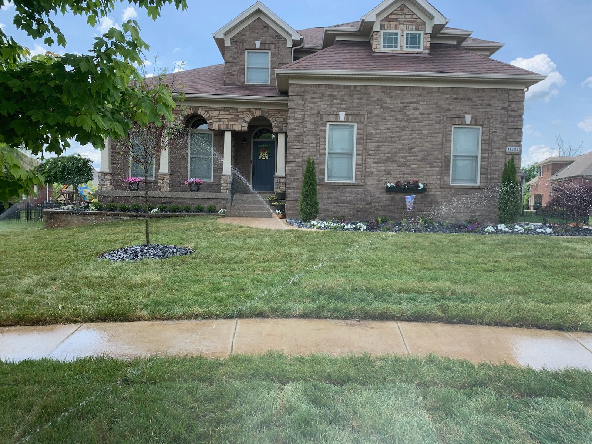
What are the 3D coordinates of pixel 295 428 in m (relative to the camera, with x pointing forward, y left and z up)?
(2.34, 0.00, -1.16)

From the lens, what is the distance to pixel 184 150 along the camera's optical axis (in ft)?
54.3

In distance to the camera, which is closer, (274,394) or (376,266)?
(274,394)

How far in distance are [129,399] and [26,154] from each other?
5537 mm

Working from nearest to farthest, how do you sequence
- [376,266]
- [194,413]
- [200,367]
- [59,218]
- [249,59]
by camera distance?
[194,413]
[200,367]
[376,266]
[59,218]
[249,59]

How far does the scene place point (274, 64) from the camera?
16.8m

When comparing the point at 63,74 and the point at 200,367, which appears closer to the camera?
the point at 63,74

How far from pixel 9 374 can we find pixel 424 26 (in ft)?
51.0

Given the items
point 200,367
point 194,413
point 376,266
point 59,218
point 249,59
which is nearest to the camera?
point 194,413

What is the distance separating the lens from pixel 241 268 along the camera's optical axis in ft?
20.9

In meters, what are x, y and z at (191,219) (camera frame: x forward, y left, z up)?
(12.39, 3.12, 0.06)

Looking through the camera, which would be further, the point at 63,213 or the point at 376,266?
the point at 63,213

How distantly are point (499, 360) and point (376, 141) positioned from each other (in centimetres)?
1109

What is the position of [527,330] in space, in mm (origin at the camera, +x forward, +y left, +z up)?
(4086, -2275, -1069)

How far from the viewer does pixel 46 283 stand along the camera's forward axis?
5484 mm

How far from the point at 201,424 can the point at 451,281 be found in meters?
4.34

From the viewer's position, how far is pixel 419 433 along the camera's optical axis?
232 centimetres

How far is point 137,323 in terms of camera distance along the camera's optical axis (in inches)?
164

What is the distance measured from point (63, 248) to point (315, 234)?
5.29 metres

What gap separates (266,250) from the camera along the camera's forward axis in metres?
7.77

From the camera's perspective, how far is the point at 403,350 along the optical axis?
11.6 ft

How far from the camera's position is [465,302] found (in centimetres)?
481

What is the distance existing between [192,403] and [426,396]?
1.50 metres
